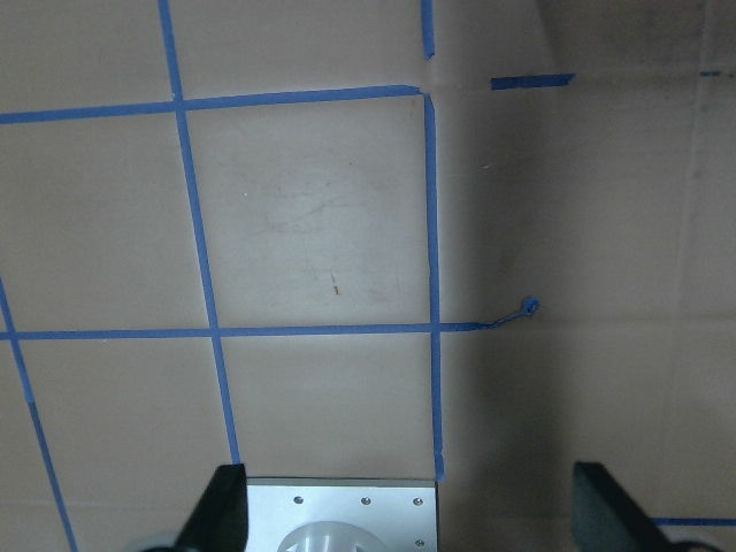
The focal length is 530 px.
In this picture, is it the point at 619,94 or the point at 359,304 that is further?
the point at 359,304

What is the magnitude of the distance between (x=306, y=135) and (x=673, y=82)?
1.098 ft

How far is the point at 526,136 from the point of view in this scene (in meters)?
0.496

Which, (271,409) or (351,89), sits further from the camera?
(271,409)

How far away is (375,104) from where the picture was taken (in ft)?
1.637

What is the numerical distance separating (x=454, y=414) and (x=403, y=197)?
0.246m

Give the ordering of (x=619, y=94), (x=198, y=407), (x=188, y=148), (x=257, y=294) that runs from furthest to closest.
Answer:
(x=198, y=407)
(x=257, y=294)
(x=188, y=148)
(x=619, y=94)

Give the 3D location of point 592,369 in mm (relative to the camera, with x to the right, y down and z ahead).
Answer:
(232, 96, 557)

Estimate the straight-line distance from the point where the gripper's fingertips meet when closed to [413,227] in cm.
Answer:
38.7

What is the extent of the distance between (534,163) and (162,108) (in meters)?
0.361

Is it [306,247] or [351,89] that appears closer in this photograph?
[351,89]

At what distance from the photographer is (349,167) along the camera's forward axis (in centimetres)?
51.9

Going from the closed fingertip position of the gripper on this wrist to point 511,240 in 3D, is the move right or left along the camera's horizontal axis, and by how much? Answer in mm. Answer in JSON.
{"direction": "right", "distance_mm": 126}

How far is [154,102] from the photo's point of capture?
0.517 metres

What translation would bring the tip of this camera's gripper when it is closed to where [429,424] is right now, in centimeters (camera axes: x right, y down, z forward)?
(5.3, 10.6, 43.4)

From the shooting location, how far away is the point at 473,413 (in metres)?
0.585

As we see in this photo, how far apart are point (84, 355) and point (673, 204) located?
2.101 ft

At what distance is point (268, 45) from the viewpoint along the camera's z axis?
0.492 meters

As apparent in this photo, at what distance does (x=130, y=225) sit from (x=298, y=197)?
0.182 m

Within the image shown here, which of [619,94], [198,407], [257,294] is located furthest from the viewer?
[198,407]

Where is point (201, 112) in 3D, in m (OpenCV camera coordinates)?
(-0.163, -0.161, 0.515)

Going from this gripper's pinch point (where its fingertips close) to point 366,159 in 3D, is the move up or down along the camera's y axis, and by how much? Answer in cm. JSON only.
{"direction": "up", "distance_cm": 17.2}

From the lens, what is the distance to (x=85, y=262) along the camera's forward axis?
57.3cm

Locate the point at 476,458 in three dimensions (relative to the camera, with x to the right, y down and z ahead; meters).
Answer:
(0.119, 0.203, 0.601)

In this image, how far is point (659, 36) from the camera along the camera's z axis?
1.514 feet

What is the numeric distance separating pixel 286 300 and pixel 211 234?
10.4 cm

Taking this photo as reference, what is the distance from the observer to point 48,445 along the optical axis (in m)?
0.650
